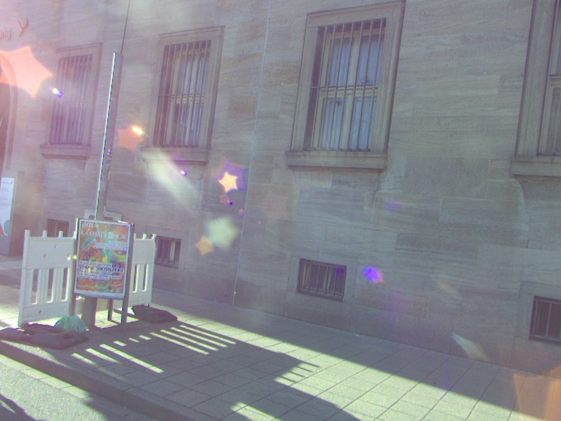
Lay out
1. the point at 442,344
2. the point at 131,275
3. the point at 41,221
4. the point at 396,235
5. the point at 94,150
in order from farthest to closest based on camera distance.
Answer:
the point at 41,221 → the point at 94,150 → the point at 396,235 → the point at 442,344 → the point at 131,275

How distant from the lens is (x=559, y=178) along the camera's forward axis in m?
5.98

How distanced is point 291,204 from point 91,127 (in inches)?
211

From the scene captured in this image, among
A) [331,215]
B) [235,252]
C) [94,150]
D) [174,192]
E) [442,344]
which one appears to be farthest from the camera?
[94,150]

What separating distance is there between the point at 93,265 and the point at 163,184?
388 cm

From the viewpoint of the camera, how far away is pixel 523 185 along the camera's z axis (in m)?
6.20

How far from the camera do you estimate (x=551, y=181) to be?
236 inches

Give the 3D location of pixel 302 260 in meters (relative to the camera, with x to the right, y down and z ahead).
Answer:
(0.35, 0.78, 7.82)

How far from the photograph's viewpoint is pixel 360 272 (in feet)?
23.6

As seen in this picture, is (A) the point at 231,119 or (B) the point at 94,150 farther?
(B) the point at 94,150

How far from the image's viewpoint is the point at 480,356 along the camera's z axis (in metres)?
6.23

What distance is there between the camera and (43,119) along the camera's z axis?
458 inches

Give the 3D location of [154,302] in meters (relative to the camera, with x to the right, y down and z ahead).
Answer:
(-2.00, 1.39, 7.61)

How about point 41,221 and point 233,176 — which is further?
point 41,221

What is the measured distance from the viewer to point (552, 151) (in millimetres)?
6367

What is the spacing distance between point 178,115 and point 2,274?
14.7 feet

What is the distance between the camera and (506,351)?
609 centimetres

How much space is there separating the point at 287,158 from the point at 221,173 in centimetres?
143

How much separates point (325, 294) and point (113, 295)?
322 centimetres

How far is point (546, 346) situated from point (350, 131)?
12.6 feet

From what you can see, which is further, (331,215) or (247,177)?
(247,177)

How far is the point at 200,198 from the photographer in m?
8.92

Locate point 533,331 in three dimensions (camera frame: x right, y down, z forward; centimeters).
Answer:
(319, 147, 609)
